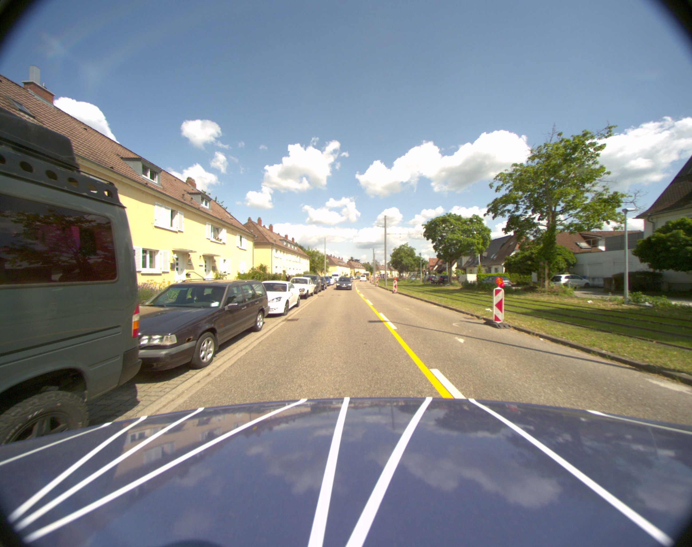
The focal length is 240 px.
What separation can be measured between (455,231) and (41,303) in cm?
3680

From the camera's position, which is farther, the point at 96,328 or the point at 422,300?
the point at 422,300

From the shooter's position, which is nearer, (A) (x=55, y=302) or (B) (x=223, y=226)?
(A) (x=55, y=302)

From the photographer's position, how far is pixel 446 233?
109ft

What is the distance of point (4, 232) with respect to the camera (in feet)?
5.54

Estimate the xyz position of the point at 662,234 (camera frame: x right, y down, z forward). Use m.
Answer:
(22.31, -2.94, 17.21)

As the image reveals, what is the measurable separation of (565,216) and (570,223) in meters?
1.78

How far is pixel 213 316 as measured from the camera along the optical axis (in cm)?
459

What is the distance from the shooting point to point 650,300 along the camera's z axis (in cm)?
1811

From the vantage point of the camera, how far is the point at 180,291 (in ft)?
16.9

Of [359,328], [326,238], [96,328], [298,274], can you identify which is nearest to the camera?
[96,328]

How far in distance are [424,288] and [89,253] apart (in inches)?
1681

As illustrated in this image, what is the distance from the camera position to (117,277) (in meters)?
2.43

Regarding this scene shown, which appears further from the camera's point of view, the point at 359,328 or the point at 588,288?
the point at 588,288

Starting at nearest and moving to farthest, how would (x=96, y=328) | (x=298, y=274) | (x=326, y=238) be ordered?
(x=96, y=328) → (x=298, y=274) → (x=326, y=238)

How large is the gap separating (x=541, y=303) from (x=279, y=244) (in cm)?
3575

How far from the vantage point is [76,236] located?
2.13 meters

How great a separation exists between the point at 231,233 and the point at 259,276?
5004 mm

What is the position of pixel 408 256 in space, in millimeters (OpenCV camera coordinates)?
(17604, -5813, 69649)

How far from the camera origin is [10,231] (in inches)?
67.5

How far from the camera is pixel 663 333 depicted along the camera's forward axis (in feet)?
27.1

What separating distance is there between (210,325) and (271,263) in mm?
34712

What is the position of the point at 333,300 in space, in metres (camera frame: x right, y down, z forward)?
(-0.99, 1.65, 16.77)
